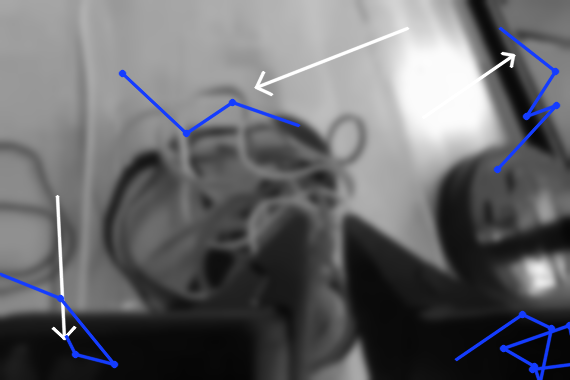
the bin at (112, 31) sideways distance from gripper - Left: 12.6 centimetres
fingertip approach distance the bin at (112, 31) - 15.6 centimetres
